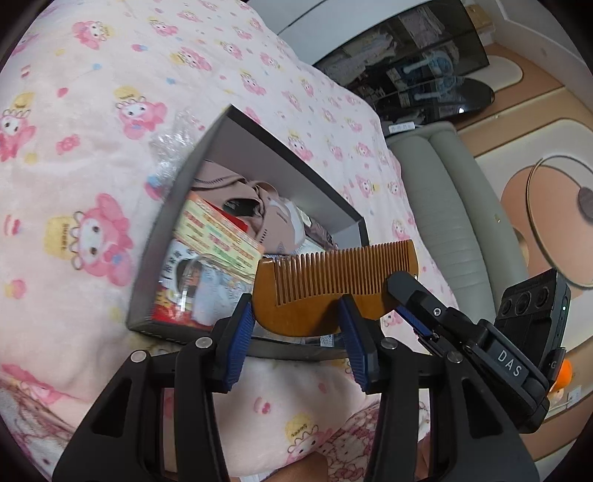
**I'd like the distance from the camera to the surface at column 347, row 282.
Options: 13.1 centimeters | 6.3 centimeters | 3.0 centimeters | 27.6 centimeters**
13.1 centimeters

**Report the depth value at the surface at column 415, row 109.
Options: 165.9 centimeters | 310.2 centimeters**
165.9 centimeters

**The surface at column 117, row 340 is how far from the camera?
Options: 43.1 centimeters | 24.4 centimeters | 13.8 centimeters | 76.0 centimeters**
13.8 centimeters

**Measure how far the surface at column 147, row 411 and the surface at column 403, row 321 are from each other.
Options: 81.6 centimeters | 57.1 centimeters | 39.9 centimeters**
57.1 centimeters

**Is it the surface at column 296, row 244 or the surface at column 147, row 411 that's farther from the camera?
Options: the surface at column 296, row 244 | the surface at column 147, row 411**
the surface at column 296, row 244

